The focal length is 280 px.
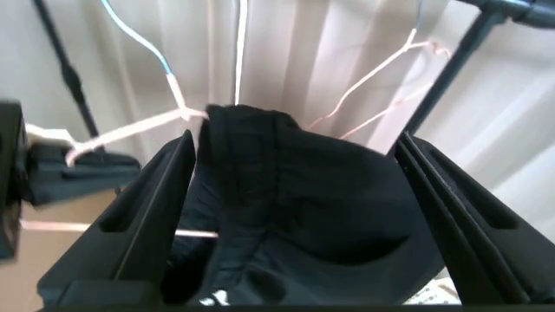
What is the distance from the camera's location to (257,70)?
28.75 inches

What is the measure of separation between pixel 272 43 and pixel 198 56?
21.2cm

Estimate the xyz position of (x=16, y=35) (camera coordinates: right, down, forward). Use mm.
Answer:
(-716, -335, 757)

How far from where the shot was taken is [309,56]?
66.1 centimetres

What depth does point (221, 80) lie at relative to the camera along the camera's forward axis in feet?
2.56

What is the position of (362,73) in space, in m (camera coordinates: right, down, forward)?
(0.205, -0.197, 0.658)

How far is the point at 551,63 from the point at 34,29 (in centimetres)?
121.9

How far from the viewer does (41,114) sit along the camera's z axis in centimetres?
104.5

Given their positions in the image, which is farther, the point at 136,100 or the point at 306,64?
the point at 136,100

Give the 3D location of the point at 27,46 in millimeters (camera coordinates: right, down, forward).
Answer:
(-711, -314, 783)

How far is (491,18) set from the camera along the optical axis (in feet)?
1.02

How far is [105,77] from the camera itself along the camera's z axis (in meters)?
0.84

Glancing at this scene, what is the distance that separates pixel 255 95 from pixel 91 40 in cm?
46.1

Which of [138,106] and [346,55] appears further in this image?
[138,106]

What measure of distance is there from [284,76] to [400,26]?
0.950 ft

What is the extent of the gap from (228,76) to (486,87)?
62.5 cm

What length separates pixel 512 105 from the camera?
2.097ft

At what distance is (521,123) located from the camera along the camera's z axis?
26.47 inches

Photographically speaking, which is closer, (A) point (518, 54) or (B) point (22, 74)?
(A) point (518, 54)

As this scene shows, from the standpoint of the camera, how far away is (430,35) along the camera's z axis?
556mm

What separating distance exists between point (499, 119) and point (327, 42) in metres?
0.47
